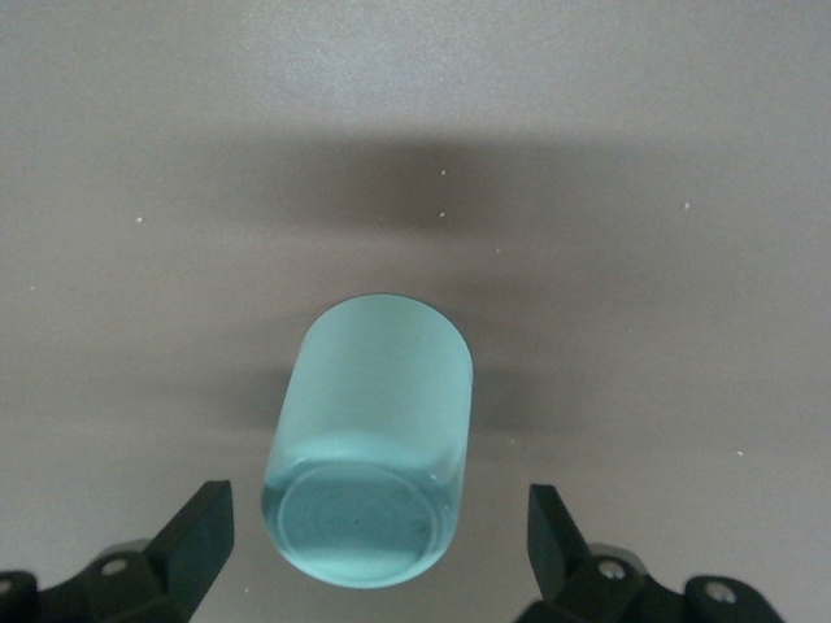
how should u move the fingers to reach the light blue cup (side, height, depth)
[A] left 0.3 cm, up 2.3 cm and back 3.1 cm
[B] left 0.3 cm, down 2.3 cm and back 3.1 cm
[A]
